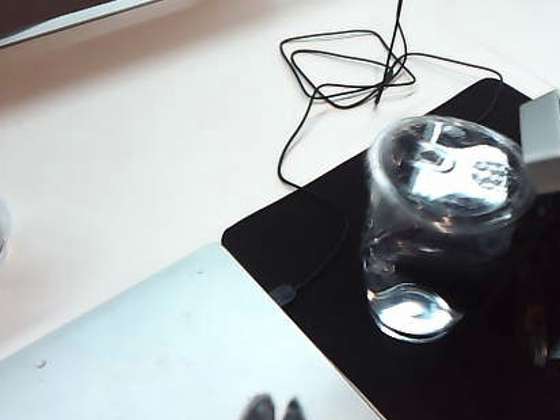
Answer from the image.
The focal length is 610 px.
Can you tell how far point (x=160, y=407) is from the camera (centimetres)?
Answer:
about 38.5 centimetres
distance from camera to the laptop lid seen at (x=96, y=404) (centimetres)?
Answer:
about 38.7 centimetres
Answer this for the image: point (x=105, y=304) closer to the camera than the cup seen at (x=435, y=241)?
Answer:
no
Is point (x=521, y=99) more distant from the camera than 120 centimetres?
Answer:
no
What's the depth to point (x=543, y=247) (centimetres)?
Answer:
about 34.7 centimetres
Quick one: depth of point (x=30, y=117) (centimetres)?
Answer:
about 59.1 centimetres
